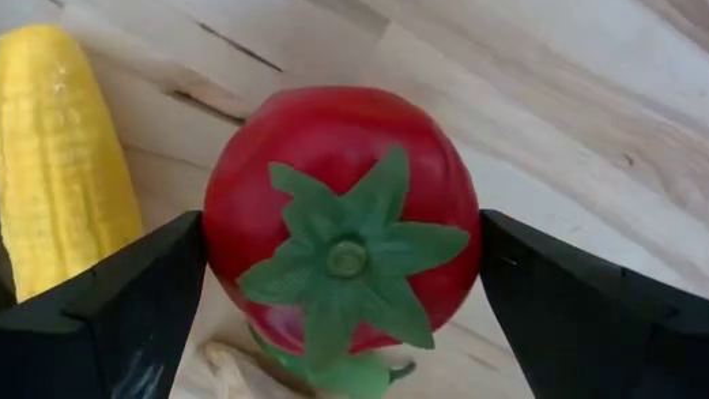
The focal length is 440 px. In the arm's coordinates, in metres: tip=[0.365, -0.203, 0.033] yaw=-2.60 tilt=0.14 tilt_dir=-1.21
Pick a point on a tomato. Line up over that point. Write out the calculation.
Tomato: pixel (334, 221)
Spot straight below the gripper: (342, 232)
Error right in the image ≈ -0.004 m
Error up in the image ≈ 0.012 m
Image right, in the arm's axes = (cos(yaw), sin(yaw)) = (cos(-2.60), sin(-2.60)) = (-0.857, -0.516)
Image up, in the arm's axes = (-sin(yaw), cos(yaw)) = (0.516, -0.857)
Move = error right · image right + error up · image up = -0.004 · (-0.857, -0.516) + 0.012 · (0.516, -0.857) = (0.010, -0.008) m
Target = tip + move = (0.365, -0.203) + (0.010, -0.008) = (0.375, -0.211) m
Length of the move = √(0.010² + (-0.008)²) = 0.013 m
Already lined up (within 0.02 m)? 0.013 < 0.02, so yes
